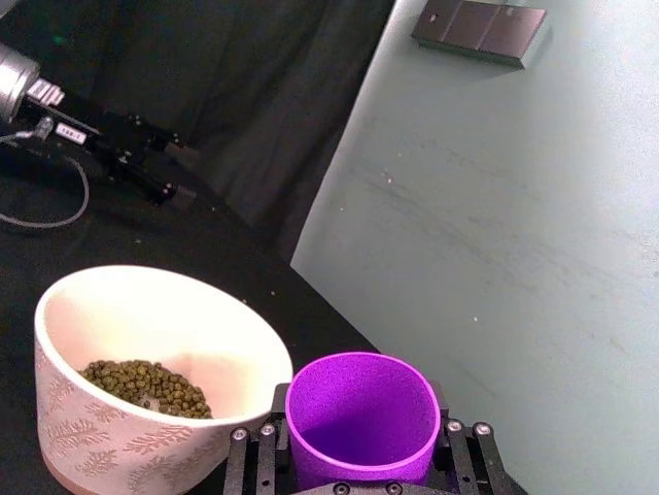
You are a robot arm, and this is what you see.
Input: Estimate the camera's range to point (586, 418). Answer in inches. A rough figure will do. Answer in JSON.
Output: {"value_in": 24}
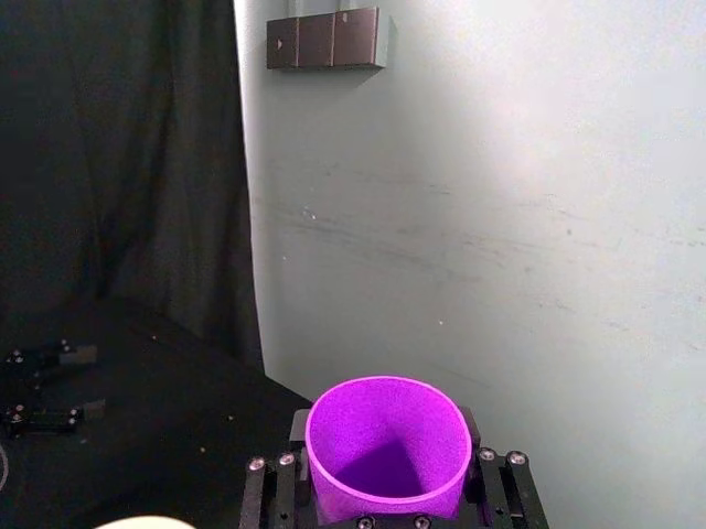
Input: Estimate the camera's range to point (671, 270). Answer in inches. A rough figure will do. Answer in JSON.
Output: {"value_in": 22}
